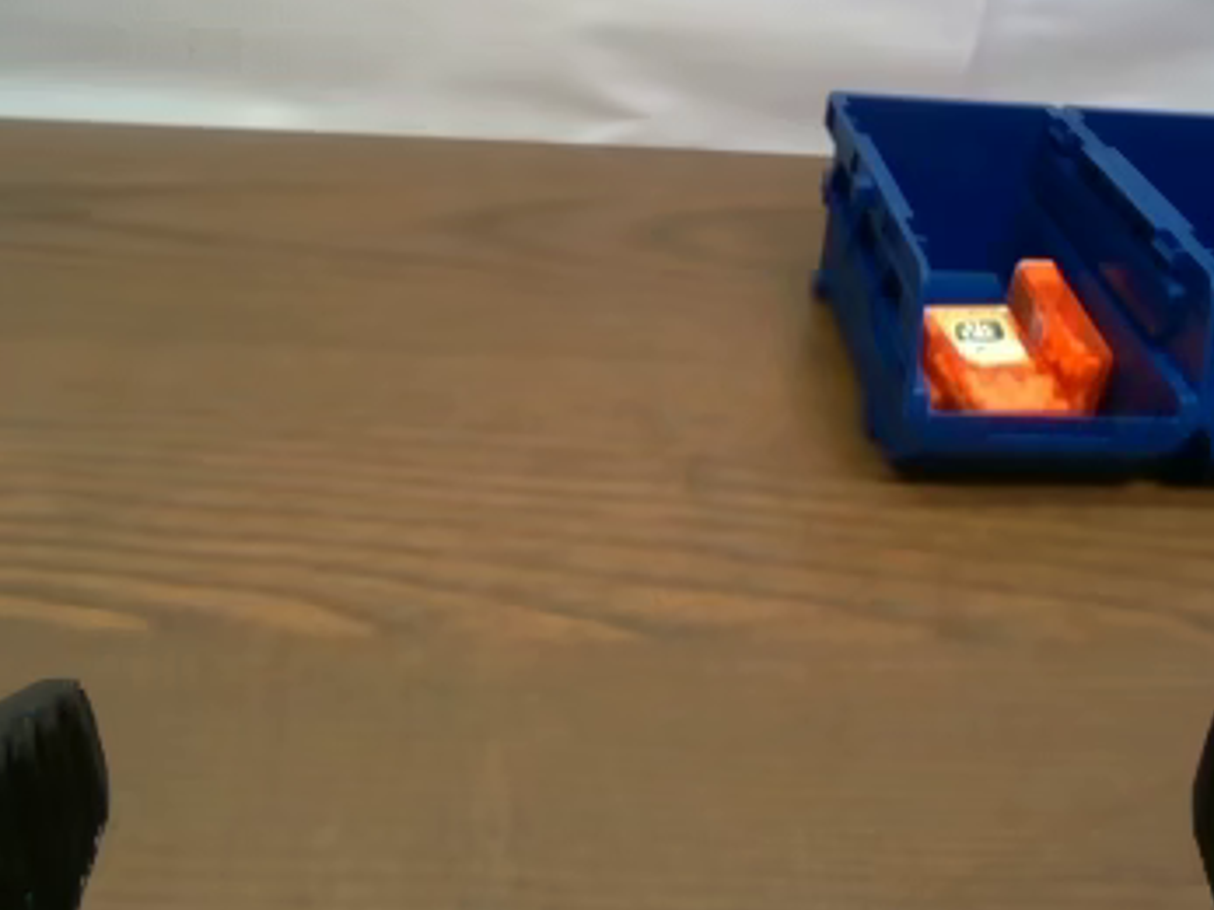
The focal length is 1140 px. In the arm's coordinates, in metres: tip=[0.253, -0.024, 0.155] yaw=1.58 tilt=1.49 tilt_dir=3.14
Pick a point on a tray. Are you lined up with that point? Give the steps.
Tray: at (935, 439)
Where the gripper would land if lowered vertically: below the picture
Gap right in the picture ≈ 0.095 m
Gap up in the picture ≈ 0.237 m
Picture right, in the arm's axes = (cos(yaw), sin(yaw)) = (cos(1.58), sin(1.58)) = (-0.009, 1.000)
Picture up, in the arm's axes = (-sin(yaw), cos(yaw)) = (-1.000, -0.009)
Move = gap right × picture right + gap up × picture up = 0.095 × (-0.009, 1.000) + 0.237 × (-1.000, -0.009) = (-0.238, 0.093) m
Goal = tip + move = (0.253, -0.024) + (-0.238, 0.093) = (0.015, 0.069) m
Length of the move = √((-0.238)² + 0.093²) = 0.256 m
Lined up (within 0.02 m)? 0.256 ≥ 0.02, so no
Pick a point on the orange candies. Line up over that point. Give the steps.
Orange candies: at (1012, 358)
Where the gripper would land if lowered vertically: below the picture
Gap right in the picture ≈ 0.128 m
Gap up in the picture ≈ 0.277 m
Picture right, in the arm's axes = (cos(yaw), sin(yaw)) = (cos(1.58), sin(1.58)) = (-0.009, 1.000)
Picture up, in the arm's axes = (-sin(yaw), cos(yaw)) = (-1.000, -0.009)
Move = gap right × picture right + gap up × picture up = 0.128 × (-0.009, 1.000) + 0.277 × (-1.000, -0.009) = (-0.278, 0.126) m
Goal = tip + move = (0.253, -0.024) + (-0.278, 0.126) = (-0.025, 0.102) m
Length of the move = √((-0.278)² + 0.126²) = 0.305 m
Lined up already (within 0.02 m)? 0.305 ≥ 0.02, so no
